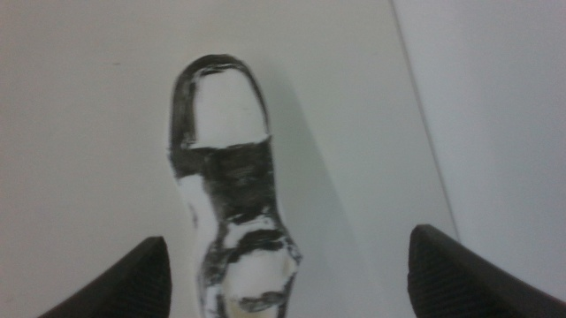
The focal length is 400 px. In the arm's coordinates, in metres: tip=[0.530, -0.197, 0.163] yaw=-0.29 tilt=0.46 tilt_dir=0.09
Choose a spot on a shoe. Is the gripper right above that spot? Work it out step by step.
Shoe: at (232, 194)
Going straight down, the gripper lands at: (224, 192)
Offset right in the picture ≈ 0.003 m
Offset up in the picture ≈ -0.001 m
Picture right, in the arm's axes = (cos(yaw), sin(yaw)) = (cos(-0.29), sin(-0.29)) = (0.958, -0.286)
Picture up, in the arm's axes = (-sin(yaw), cos(yaw)) = (0.286, 0.958)
Move = offset right · picture right + offset up · picture up = 0.003 · (0.958, -0.286) + (-0.001) · (0.286, 0.958) = (0.003, -0.002) m
New position = tip + move = (0.530, -0.197) + (0.003, -0.002) = (0.533, -0.199) m
Distance to move = √(0.003² + (-0.002)²) = 0.004 m
Lined up (within 0.02 m)? 0.004 < 0.02, so yes
